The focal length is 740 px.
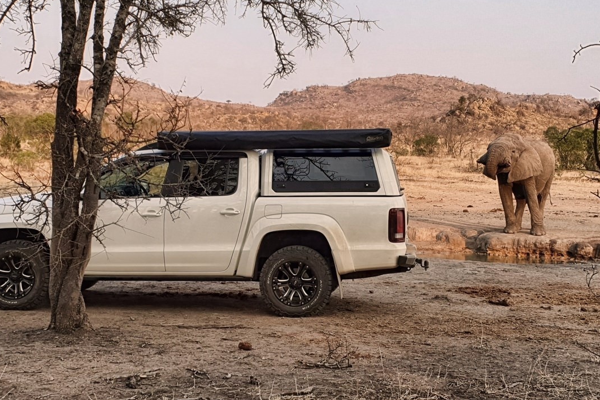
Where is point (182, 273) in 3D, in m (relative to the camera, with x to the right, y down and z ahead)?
(-1.25, 0.78, 7.92)

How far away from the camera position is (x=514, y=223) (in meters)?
15.0

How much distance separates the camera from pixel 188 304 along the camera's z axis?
8938mm

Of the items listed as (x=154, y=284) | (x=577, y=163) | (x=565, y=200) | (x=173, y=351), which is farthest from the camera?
(x=577, y=163)

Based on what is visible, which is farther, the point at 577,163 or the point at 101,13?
the point at 577,163

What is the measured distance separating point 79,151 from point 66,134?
0.17m

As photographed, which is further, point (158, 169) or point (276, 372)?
point (158, 169)

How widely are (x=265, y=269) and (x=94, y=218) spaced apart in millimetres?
2036

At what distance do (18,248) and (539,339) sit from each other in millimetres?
5387

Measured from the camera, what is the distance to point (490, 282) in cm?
1081

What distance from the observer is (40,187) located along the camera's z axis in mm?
6320

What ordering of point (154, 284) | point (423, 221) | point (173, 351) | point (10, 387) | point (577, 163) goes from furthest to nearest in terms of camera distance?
1. point (577, 163)
2. point (423, 221)
3. point (154, 284)
4. point (173, 351)
5. point (10, 387)

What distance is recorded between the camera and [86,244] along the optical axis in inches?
257

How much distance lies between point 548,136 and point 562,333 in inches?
1055

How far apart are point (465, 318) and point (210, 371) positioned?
3529 millimetres

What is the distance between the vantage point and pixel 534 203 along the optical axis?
48.6 ft

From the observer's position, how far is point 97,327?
285 inches

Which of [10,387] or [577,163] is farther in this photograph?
[577,163]

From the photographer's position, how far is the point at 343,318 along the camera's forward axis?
8083 millimetres

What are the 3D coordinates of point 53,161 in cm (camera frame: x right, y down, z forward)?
(-212, -33, 638)

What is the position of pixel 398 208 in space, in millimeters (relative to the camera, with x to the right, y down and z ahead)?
(1027, 86, 7766)

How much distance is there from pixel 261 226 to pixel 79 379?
287 cm

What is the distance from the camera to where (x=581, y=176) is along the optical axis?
25.3 metres
